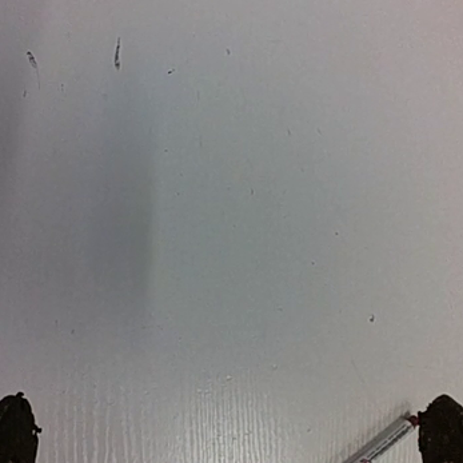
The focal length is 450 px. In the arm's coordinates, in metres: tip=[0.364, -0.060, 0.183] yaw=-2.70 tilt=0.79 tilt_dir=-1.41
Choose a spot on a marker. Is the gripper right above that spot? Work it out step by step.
Marker: at (398, 430)
Spot straight below the gripper: (152, 367)
Error right in the image ≈ 0.176 m
Error up in the image ≈ -0.056 m
Image right, in the arm's axes = (cos(yaw), sin(yaw)) = (cos(-2.70), sin(-2.70)) = (-0.904, -0.427)
Image up, in the arm's axes = (-sin(yaw), cos(yaw)) = (0.427, -0.904)
Move = error right · image right + error up · image up = 0.176 · (-0.904, -0.427) + (-0.056) · (0.427, -0.904) = (-0.183, -0.025) m
New position = tip + move = (0.364, -0.060) + (-0.183, -0.025) = (0.181, -0.085) m
Length of the move = √((-0.183)² + (-0.025)²) = 0.185 m
Lined up (within 0.02 m)? 0.185 ≥ 0.02, so no
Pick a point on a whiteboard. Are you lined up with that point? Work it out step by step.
Whiteboard: at (218, 203)
Spot straight below the gripper: (152, 367)
Error right in the image ≈ 0.040 m
Error up in the image ≈ 0.106 m
Image right, in the arm's axes = (cos(yaw), sin(yaw)) = (cos(-2.70), sin(-2.70)) = (-0.904, -0.427)
Image up, in the arm's axes = (-sin(yaw), cos(yaw)) = (0.427, -0.904)
Move = error right · image right + error up · image up = 0.040 · (-0.904, -0.427) + 0.106 · (0.427, -0.904) = (0.009, -0.113) m
New position = tip + move = (0.364, -0.060) + (0.009, -0.113) = (0.373, -0.173) m
Length of the move = √(0.009² + (-0.113)²) = 0.113 m
Lined up (within 0.02 m)? 0.113 ≥ 0.02, so no
